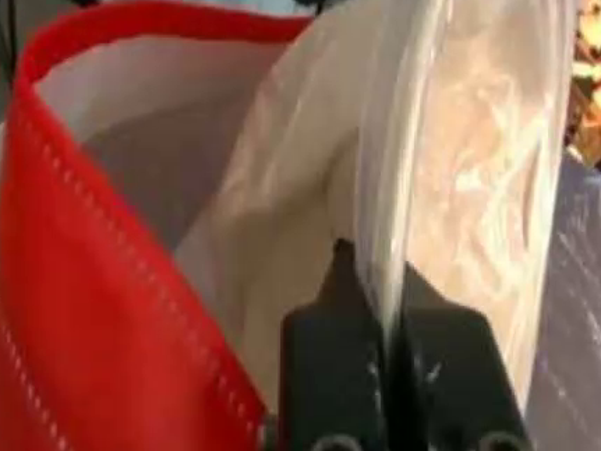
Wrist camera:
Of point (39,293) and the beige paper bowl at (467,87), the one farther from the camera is the beige paper bowl at (467,87).
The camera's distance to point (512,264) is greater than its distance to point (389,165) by 3.0 inches.
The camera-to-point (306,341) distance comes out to 4.7 inches.
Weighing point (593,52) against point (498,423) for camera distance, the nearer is point (498,423).
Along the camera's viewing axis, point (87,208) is 5.5 inches out.
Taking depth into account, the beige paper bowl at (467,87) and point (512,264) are 1.9 inches apart.
